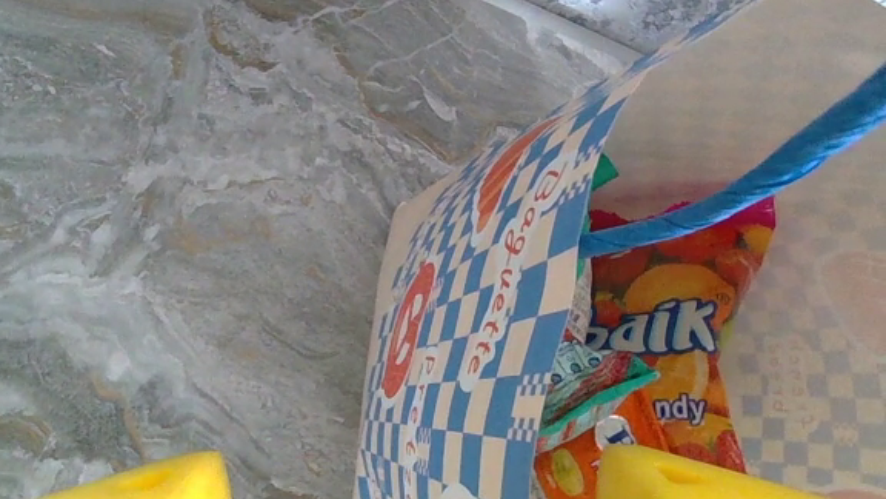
**would the gripper's fingertips end up short of the paper bag seen at column 812, row 22 after going 60 mm forward?**
yes

**Is the gripper located left or right of the paper bag seen at column 812, row 22 in the camera view?**
left

**Would the orange fruit-candy packet seen at column 665, row 298 need to be moved right to sit directly in line with the unmoving gripper?**
no

